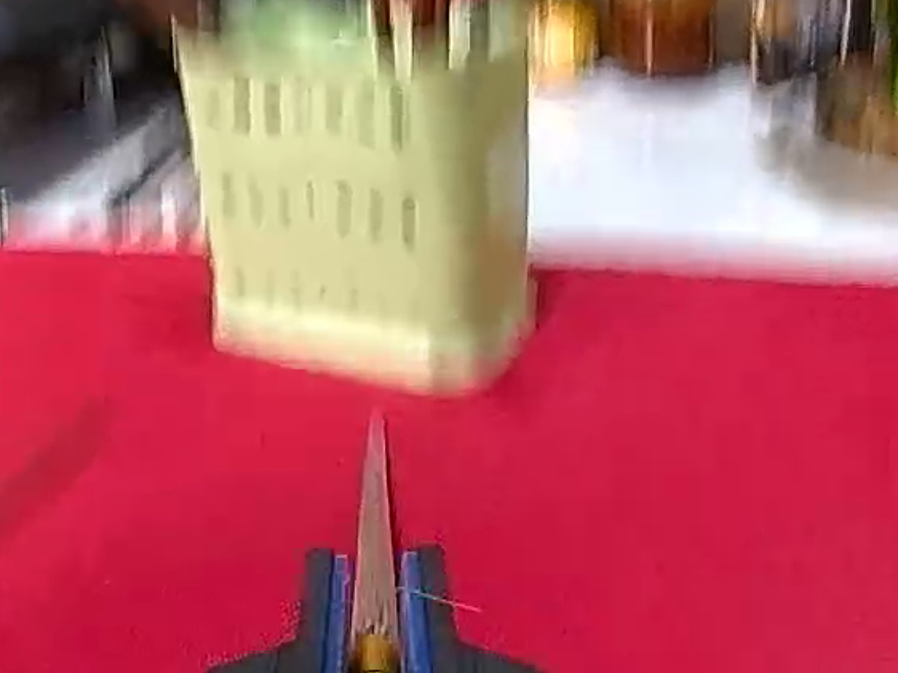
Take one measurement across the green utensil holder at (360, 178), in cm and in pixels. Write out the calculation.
True span ≈ 14.3 cm
Opposite edges: (201, 193), (527, 188)
Apparent span = √((527 − 201)² + (193 − 188)²) = 326 px
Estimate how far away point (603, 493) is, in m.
0.327
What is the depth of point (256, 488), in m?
0.346
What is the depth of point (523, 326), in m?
0.434
